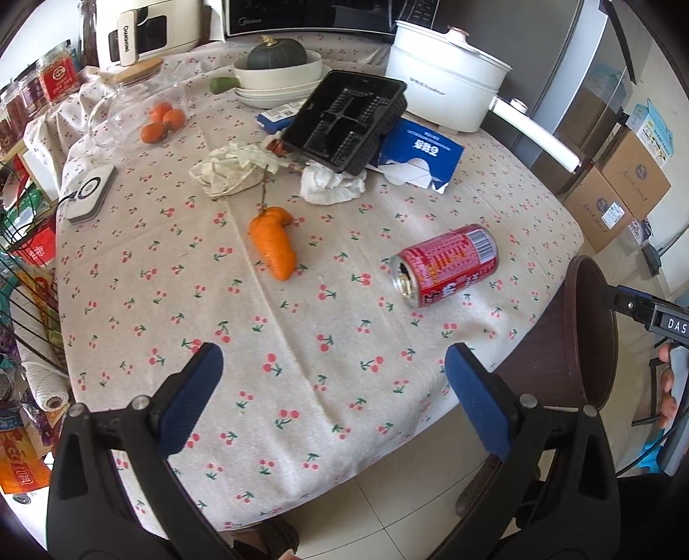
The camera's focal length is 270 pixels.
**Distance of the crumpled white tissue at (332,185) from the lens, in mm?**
The depth is 259 mm.

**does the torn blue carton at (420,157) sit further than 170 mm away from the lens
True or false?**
true

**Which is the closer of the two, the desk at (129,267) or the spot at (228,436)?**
That would be the spot at (228,436).

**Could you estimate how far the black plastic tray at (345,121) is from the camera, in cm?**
Roughly 24.2 cm from the viewpoint.

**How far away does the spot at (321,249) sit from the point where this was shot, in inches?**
9.6 in or so.

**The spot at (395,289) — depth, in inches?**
Close to 9.1 in.

